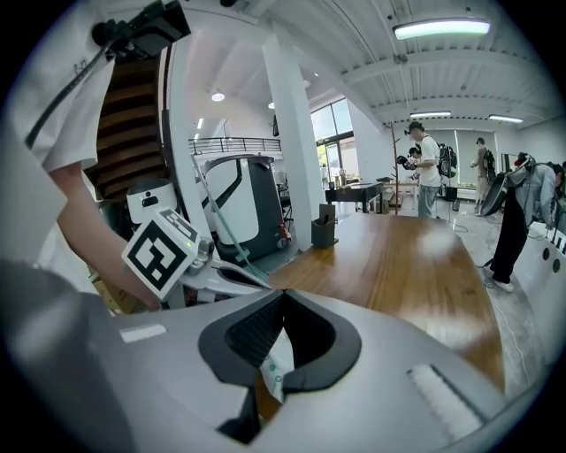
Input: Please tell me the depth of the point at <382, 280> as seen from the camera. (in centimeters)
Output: 29
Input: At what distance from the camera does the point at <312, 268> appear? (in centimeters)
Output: 40
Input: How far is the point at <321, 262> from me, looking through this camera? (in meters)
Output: 0.42
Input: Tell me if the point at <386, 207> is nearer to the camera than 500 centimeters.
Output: Yes.
